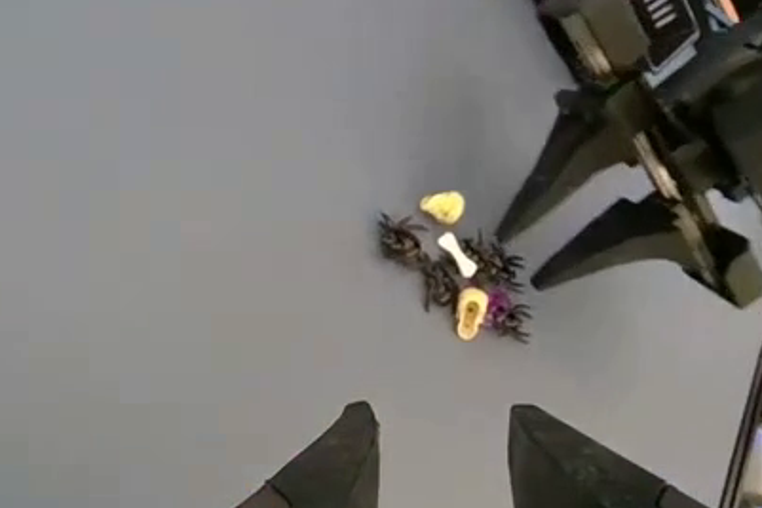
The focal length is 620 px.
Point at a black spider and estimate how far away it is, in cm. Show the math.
Position in the image: (398, 231)
Opposite edges: (403, 217), (403, 265)
Span in the image = 265 − 217 = 48 px
True span ≈ 2.4 cm
Distance = focal length × true span ÷ span in the image = 620 × 2.4 ÷ 48 = 31.0 cm
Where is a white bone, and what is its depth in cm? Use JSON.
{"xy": [449, 244], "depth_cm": 30.7}
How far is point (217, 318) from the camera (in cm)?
22.6
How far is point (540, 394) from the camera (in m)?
0.334
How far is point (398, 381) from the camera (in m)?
0.274
